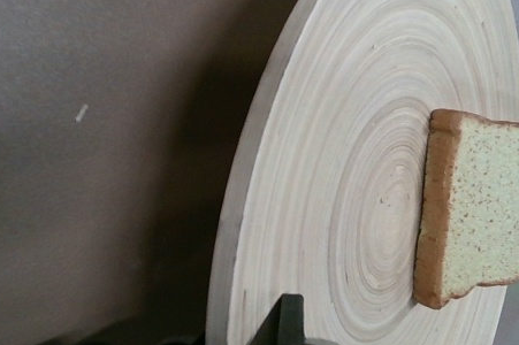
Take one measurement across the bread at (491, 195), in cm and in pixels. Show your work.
Physical span ≈ 10.2 cm
Edge pixels: (482, 285), (499, 122)
Apparent span = √((499 − 482)² + (285 − 122)²) = 164 px
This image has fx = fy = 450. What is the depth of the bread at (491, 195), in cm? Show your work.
Distance = focal length × physical span / apparent span = 450 × 10.2 / 164 = 28.0 cm
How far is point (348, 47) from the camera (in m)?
0.162
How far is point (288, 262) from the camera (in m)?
0.154
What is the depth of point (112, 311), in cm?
13.1
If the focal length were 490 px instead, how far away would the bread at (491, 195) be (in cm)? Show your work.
Distance = focal length × physical span / apparent span = 490 × 10.2 / 164 = 30.5 cm
